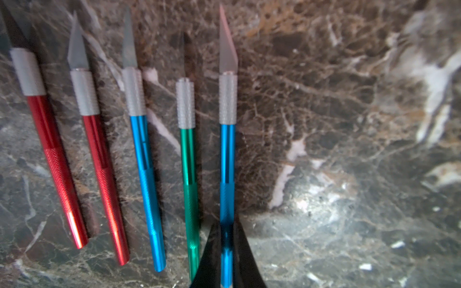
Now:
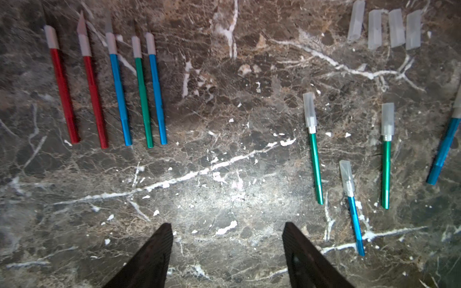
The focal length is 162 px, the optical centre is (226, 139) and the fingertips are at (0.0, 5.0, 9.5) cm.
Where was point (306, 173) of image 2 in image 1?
out of view
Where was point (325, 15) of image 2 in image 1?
out of view
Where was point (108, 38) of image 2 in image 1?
[127, 79]
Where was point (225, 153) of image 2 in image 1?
out of view
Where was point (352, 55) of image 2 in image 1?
out of view
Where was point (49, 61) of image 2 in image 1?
[31, 114]
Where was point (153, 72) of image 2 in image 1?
[225, 163]
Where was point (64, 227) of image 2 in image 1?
out of view
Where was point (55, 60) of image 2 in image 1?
[39, 118]
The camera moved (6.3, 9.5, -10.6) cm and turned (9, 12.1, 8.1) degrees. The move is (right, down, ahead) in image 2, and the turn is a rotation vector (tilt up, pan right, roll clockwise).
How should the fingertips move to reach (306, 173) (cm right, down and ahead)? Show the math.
In image 1: out of view, so can't triangulate
Estimated depth ≈ 22.1 cm
Right of the camera ≈ 11.0 cm
Down from the camera ≈ 4.3 cm
Offset = (right, down, depth) − fingertips = (11.0, 4.3, 22.1) − (0.0, 5.0, 9.5) = (11.0, -0.7, 12.6) cm
Would the fingertips close on that exact spot? no
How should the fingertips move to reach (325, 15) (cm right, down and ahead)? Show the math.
In image 1: out of view, so can't triangulate
Estimated depth ≈ 19.9 cm
Right of the camera ≈ 12.3 cm
Down from the camera ≈ -14.3 cm
Offset = (right, down, depth) − fingertips = (12.3, -14.3, 19.9) − (0.0, 5.0, 9.5) = (12.3, -19.3, 10.4) cm
Would the fingertips close on that exact spot? no
